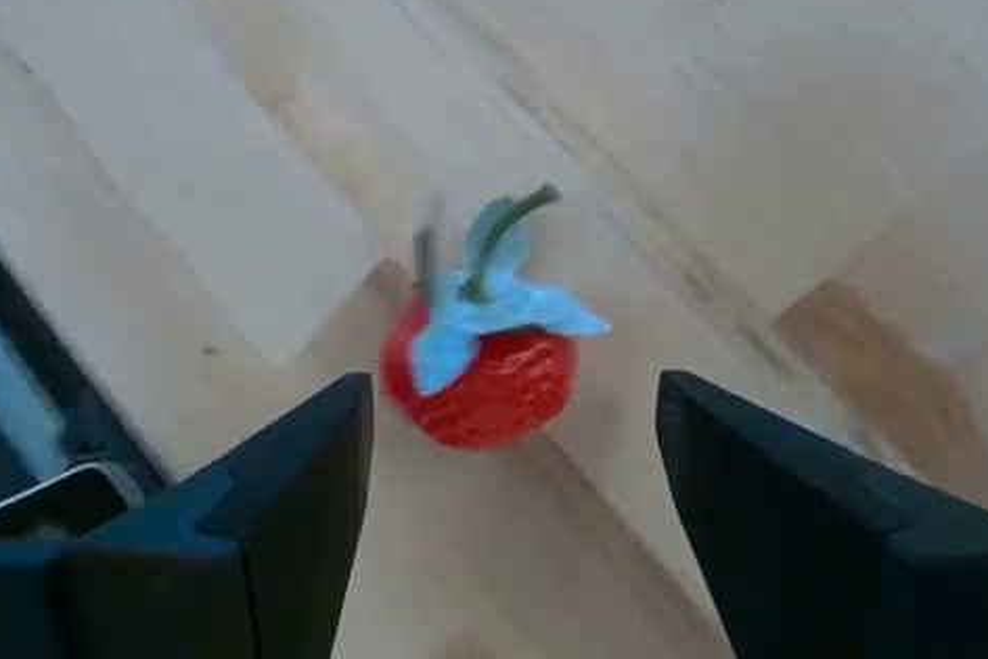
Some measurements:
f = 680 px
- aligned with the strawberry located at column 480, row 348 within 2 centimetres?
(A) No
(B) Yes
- (B) Yes
